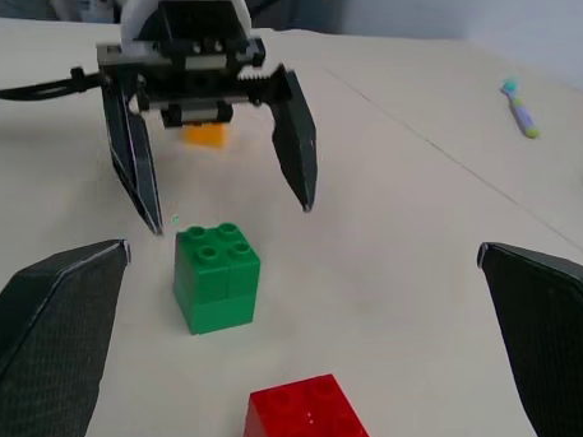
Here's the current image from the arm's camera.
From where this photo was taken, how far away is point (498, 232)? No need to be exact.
Roughly 37 cm.
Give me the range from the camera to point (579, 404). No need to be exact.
7 cm or so.
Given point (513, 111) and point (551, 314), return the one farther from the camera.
It's point (513, 111).
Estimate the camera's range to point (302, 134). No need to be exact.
Depth: 25 cm.
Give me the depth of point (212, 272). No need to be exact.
The camera is 21 cm from point (212, 272).
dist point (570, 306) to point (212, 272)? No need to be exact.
Somewhere around 16 cm.
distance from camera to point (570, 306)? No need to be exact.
About 7 cm from the camera.
